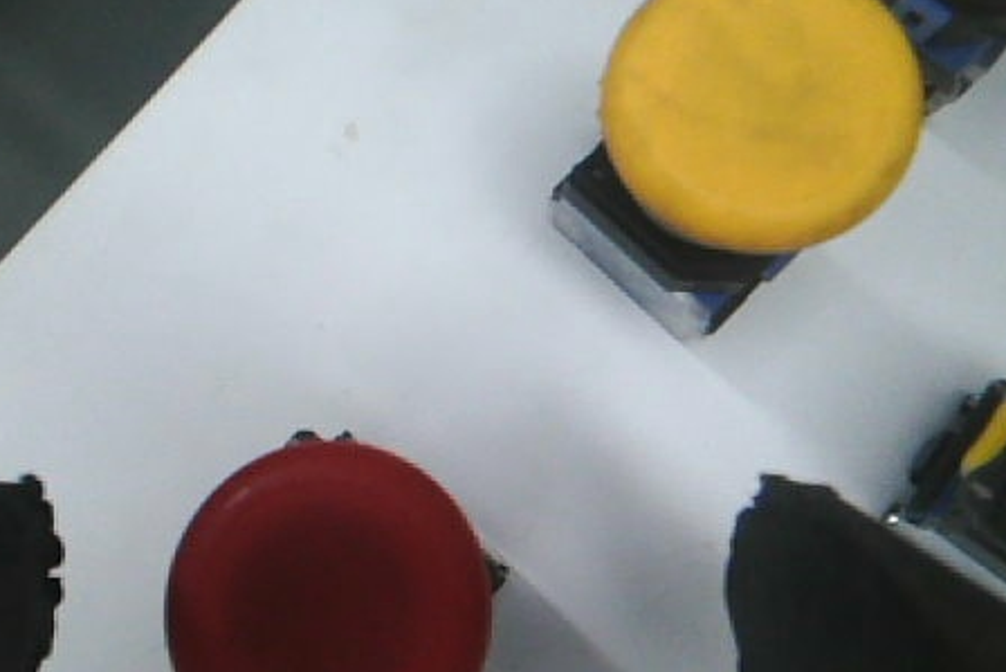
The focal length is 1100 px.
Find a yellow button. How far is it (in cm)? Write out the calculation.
Location: (762, 109)
Edge pixels: (602, 104), (921, 104)
Span in pixels = 921 - 602 = 319 px
True span ≈ 3.9 cm
Distance from the camera = focal length × true span / span in pixels = 1100 × 3.9 / 319 = 13.4 cm
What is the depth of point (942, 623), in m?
0.081
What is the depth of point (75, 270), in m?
0.216
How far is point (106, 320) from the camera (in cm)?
21.4
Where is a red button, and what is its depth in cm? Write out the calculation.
Location: (328, 596)
Edge pixels: (167, 611), (490, 611)
Span in pixels = 490 - 167 = 323 px
True span ≈ 3.6 cm
Distance from the camera = focal length × true span / span in pixels = 1100 × 3.6 / 323 = 12.3 cm
